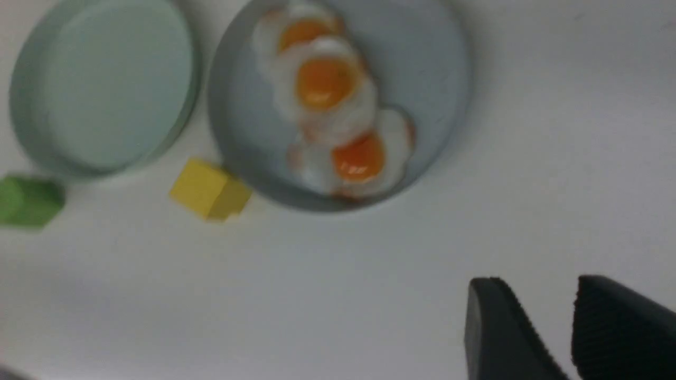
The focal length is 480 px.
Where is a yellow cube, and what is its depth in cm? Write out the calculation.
Pixel: (209, 188)
Edges: (181, 173), (241, 212)
Size in pixels = √((241 - 181)² + (212 - 173)²) = 72 px
Actual size ≈ 4.9 cm
Depth = focal length · actual size / size in pixels = 480 · 4.9 / 72 = 32.7 cm
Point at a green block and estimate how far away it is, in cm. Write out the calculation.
Pixel: (29, 200)
Edges: (32, 177), (32, 228)
Size in pixels = 228 - 177 = 51 px
Actual size ≈ 4.2 cm
Depth = focal length · actual size / size in pixels = 480 · 4.2 / 51 = 39.5 cm
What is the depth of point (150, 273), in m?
0.373
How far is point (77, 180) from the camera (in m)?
0.383
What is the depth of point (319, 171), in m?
0.331
